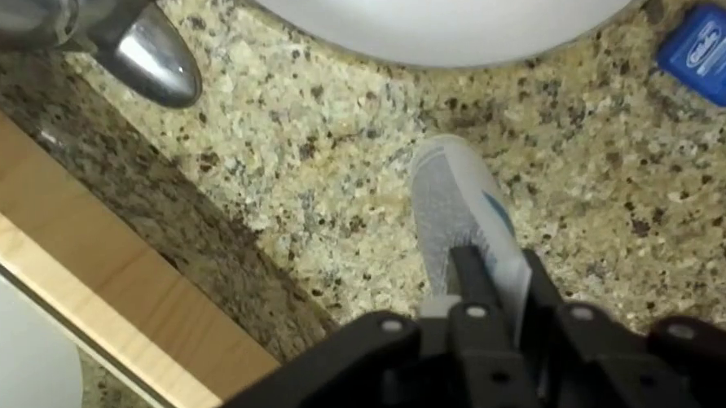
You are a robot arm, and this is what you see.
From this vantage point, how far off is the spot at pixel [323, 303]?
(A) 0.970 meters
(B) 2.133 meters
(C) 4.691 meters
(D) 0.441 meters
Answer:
(D)
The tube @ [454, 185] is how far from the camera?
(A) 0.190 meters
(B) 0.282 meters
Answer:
(A)
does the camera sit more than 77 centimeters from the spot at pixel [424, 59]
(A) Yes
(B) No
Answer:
(B)
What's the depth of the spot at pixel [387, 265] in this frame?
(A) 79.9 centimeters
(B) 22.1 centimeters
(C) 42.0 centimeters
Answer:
(C)
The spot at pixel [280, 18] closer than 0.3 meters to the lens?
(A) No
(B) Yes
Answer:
(A)
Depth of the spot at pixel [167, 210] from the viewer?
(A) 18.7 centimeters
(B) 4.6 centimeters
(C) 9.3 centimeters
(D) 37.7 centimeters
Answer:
(D)
